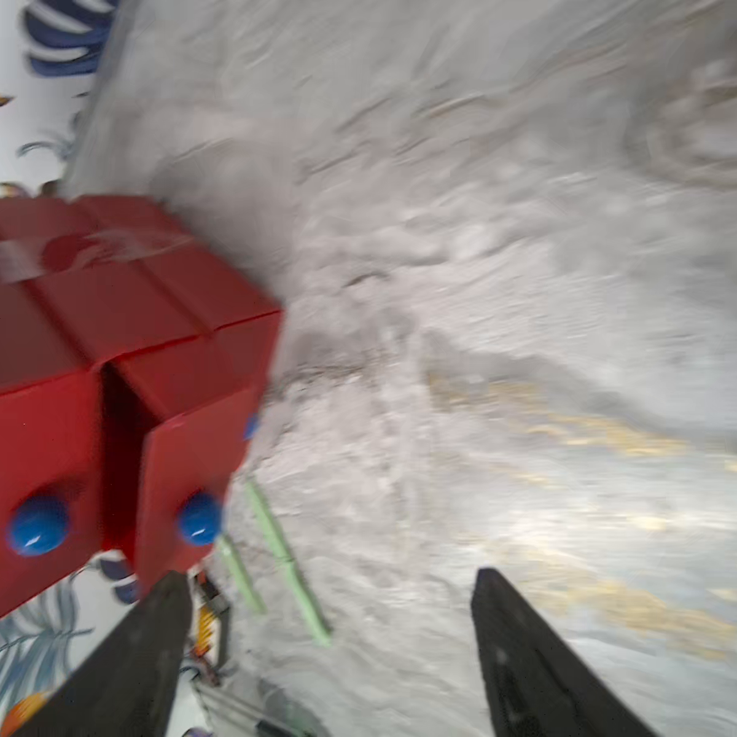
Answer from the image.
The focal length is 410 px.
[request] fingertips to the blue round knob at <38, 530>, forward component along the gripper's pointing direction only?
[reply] Approx. 11 cm.
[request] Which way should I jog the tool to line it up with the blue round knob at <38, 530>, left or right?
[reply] That's left.
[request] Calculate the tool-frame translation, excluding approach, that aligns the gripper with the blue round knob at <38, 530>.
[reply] It's 17 cm to the left and 10 cm down in the gripper's frame.
